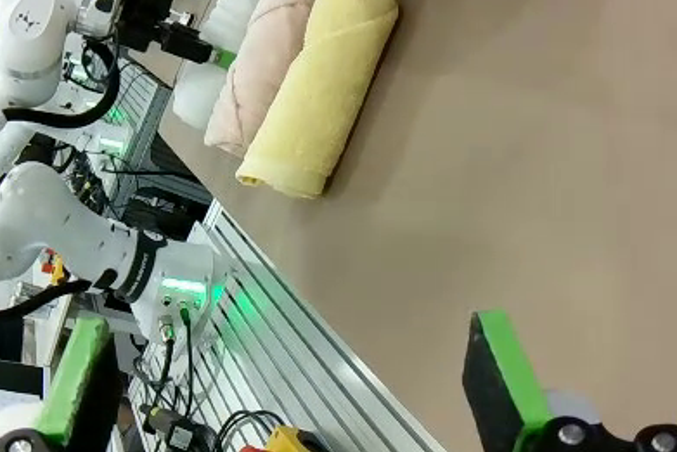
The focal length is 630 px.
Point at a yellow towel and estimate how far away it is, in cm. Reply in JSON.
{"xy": [300, 142], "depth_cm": 55.9}
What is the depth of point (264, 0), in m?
0.716
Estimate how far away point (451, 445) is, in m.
0.364
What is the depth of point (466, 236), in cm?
42.3
